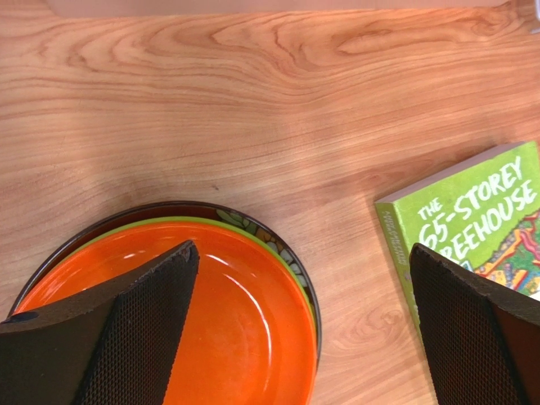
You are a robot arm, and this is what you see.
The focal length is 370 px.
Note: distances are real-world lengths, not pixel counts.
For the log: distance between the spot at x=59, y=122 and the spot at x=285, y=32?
5.5 inches
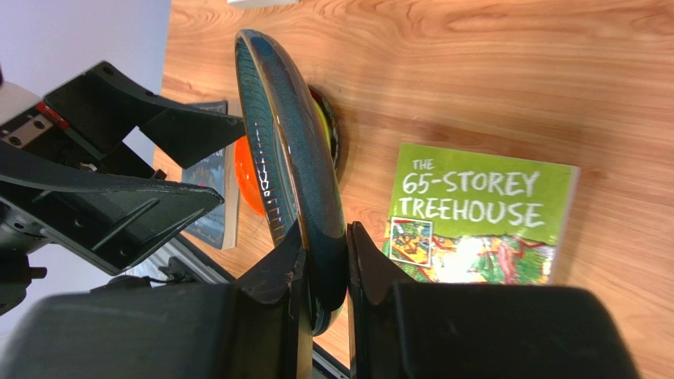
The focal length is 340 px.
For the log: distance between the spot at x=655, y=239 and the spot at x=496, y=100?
5.4 inches
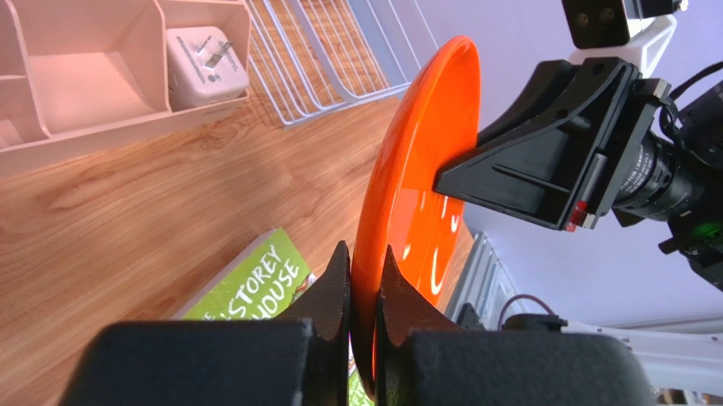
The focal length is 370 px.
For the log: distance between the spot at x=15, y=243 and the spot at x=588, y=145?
13.2 inches
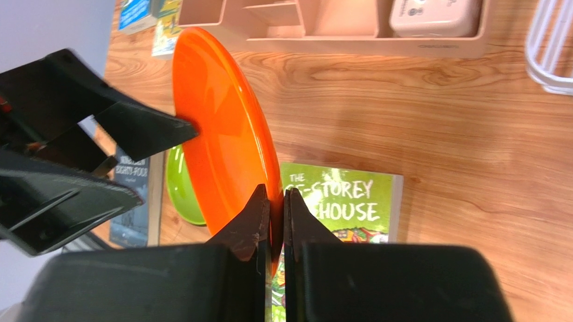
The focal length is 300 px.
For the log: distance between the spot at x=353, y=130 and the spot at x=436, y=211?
4.4 inches
